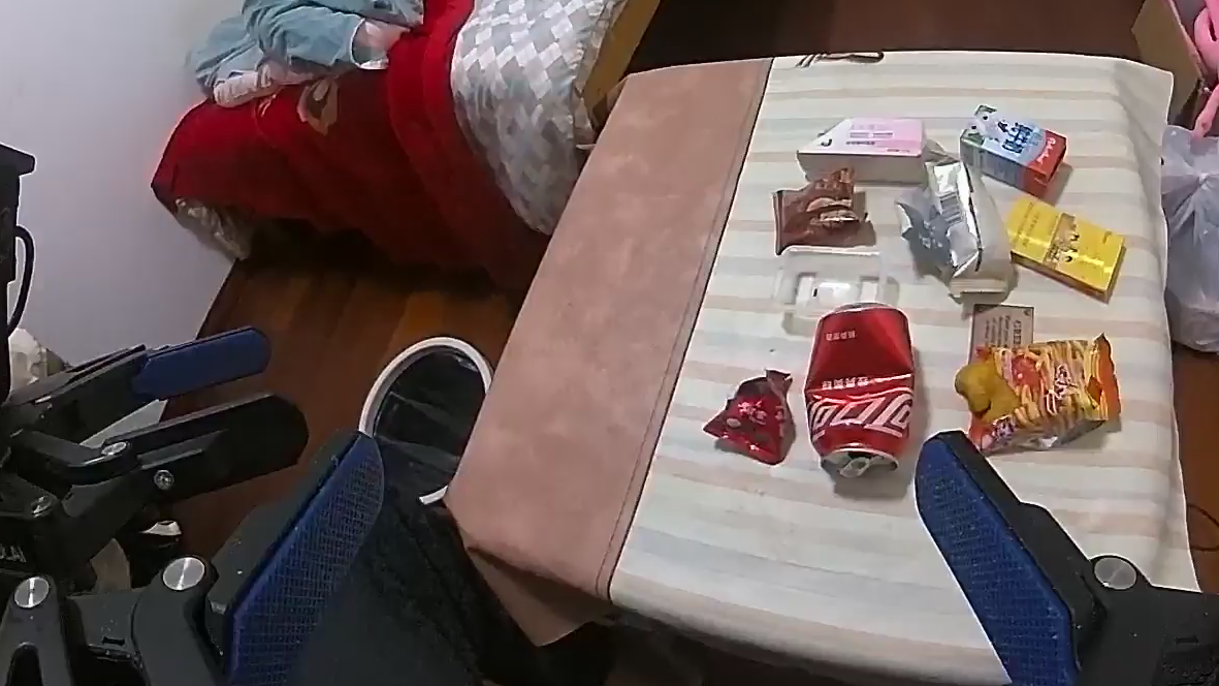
Prompt: Which side of the frame, left or right, is free of the milk carton located at column 1017, row 151? Answer in JSON.
Response: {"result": "left"}

Prompt: Pushing the yellow box located at column 1068, row 246 rightward: does that bring it nearer the image centre? Answer in JSON.
Response: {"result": "no"}

